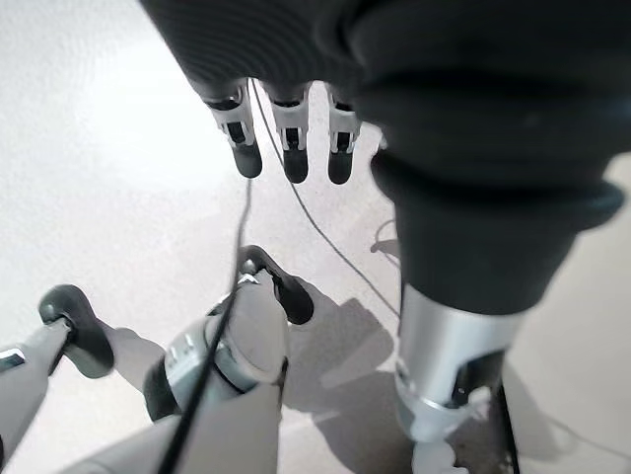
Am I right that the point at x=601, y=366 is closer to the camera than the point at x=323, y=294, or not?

yep

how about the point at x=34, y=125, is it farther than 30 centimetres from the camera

yep

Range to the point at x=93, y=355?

approximately 62 centimetres

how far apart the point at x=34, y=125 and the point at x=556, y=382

approximately 103 centimetres

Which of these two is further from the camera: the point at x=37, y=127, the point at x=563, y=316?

the point at x=37, y=127

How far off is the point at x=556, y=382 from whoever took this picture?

approximately 51 centimetres

